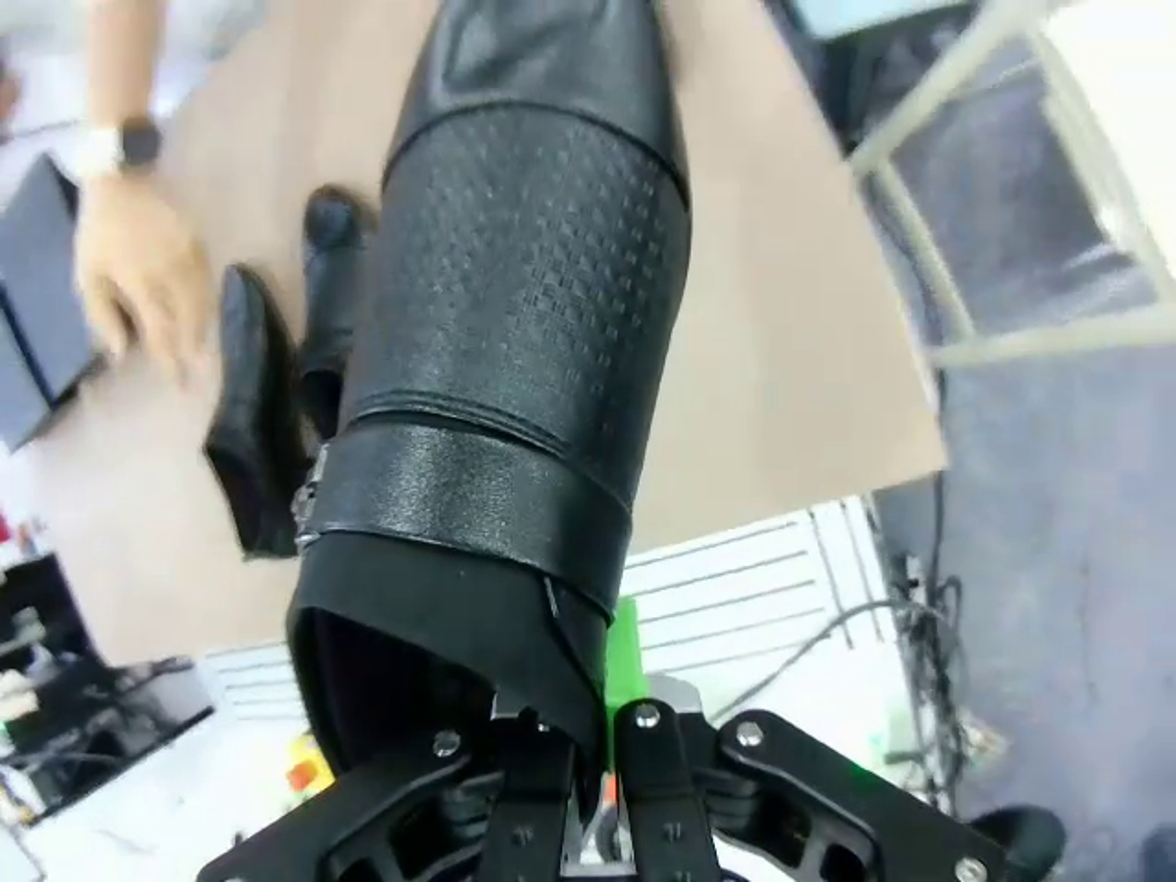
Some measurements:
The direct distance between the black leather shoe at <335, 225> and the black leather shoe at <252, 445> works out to nineteen centimetres.
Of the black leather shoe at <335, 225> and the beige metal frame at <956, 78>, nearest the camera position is the black leather shoe.
